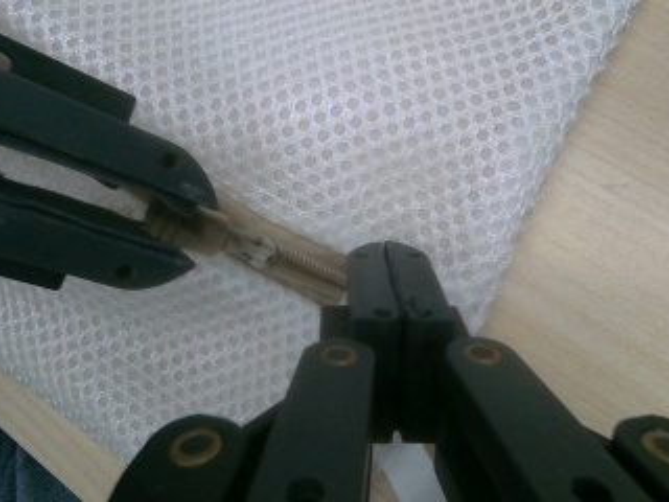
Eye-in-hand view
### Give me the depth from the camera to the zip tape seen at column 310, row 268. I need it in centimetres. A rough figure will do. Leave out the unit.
11

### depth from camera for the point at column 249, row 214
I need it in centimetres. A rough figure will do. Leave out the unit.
11

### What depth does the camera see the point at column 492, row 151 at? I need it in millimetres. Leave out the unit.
105

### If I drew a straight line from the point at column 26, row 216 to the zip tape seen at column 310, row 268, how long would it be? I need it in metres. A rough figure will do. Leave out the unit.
0.06

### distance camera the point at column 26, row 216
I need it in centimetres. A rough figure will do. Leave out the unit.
7

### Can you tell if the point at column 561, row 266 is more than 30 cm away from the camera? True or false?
False

